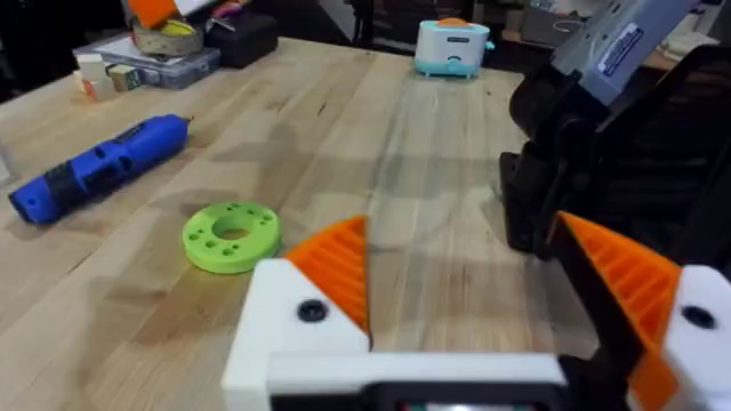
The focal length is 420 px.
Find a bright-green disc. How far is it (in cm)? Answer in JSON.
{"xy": [230, 235], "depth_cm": 40.5}
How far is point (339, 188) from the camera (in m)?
0.49
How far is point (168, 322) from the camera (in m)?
0.32
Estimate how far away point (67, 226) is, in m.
0.40
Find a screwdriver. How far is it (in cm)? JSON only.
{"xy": [98, 168], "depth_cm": 42.3}
